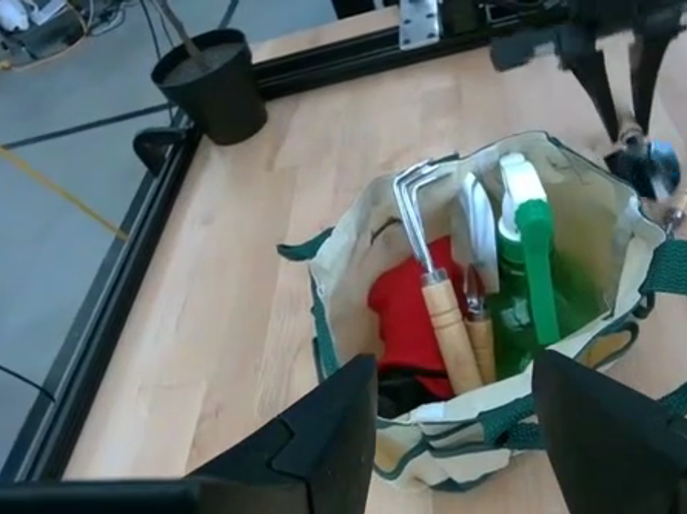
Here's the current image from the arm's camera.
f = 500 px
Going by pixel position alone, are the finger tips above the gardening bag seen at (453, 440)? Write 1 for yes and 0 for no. 1
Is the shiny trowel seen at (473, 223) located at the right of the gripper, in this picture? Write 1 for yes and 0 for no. 1
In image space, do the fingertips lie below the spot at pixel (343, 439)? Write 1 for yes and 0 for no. 0
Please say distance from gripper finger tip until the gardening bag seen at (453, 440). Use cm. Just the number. 12.0
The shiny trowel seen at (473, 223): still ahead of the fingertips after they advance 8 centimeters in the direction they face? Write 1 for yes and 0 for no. 1
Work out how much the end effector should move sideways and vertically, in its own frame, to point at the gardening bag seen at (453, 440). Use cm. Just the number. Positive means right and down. (1.1, 8.4)
